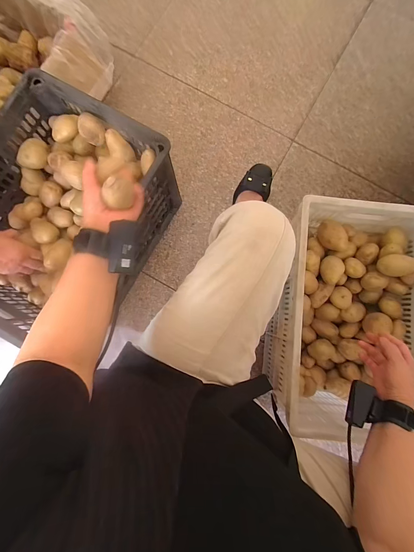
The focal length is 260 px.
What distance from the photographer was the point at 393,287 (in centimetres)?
60.6

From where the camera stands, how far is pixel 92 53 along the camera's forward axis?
2.331 feet

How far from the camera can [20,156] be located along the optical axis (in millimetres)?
595

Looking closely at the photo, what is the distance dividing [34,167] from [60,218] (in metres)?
0.136

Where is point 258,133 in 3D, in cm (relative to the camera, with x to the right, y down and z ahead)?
(16.6, -46.5, 85.4)

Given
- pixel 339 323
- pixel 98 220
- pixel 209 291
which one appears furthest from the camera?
pixel 339 323

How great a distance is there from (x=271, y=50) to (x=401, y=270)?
0.846m

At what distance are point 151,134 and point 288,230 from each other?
0.384 metres

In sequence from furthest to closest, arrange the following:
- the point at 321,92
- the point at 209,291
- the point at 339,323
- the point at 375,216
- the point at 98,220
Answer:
the point at 321,92 → the point at 339,323 → the point at 375,216 → the point at 98,220 → the point at 209,291

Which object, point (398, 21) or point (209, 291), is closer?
point (209, 291)

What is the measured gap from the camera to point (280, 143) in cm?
85.0

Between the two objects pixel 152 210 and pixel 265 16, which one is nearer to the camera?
pixel 152 210

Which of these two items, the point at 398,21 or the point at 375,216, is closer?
the point at 375,216

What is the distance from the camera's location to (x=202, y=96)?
2.834ft

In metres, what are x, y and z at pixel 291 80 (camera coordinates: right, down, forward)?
(0.284, -0.655, 0.879)

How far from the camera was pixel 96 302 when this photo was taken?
1.124 feet

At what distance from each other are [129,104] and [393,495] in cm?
110.2

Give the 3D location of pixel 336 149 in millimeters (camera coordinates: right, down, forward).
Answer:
(422, -411, 857)

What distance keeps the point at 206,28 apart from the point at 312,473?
1259mm

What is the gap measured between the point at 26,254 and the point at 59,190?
6.56 inches

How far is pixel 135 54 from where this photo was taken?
0.881 metres

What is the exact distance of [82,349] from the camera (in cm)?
32.1

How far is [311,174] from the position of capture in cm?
83.7
